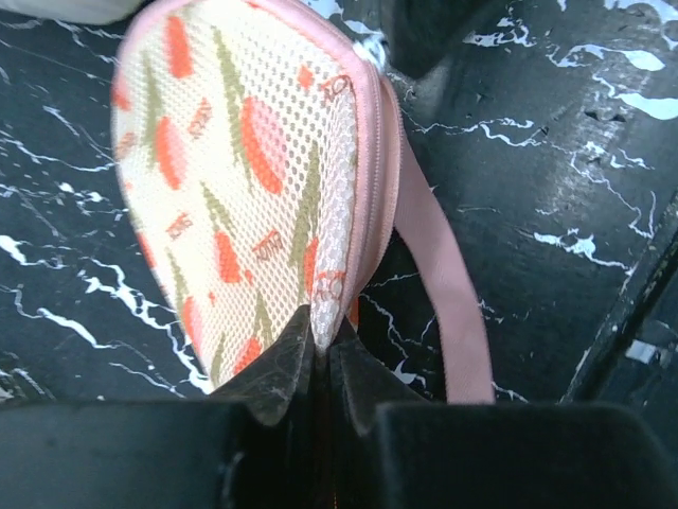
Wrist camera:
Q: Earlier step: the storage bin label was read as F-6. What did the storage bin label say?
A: The storage bin label said F-6.
Q: Is point (109, 130) set back farther from the camera than point (569, 296)?
A: yes
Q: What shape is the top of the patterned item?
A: Rounded
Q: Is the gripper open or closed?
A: Closed on the patterned item
Q: Give me the depth of the loose pink strap at pixel (441, 276). Tell me briefly.
A: Close to 22.6 cm.
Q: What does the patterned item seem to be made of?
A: It seems to be made of mesh fabric.
Q: depth from camera for point (572, 434)
Tell me briefly.
A: Close to 3.2 cm.
Q: Distance of point (403, 325) from the lens? Tell me briefly.
A: 23.7 cm, roughly.
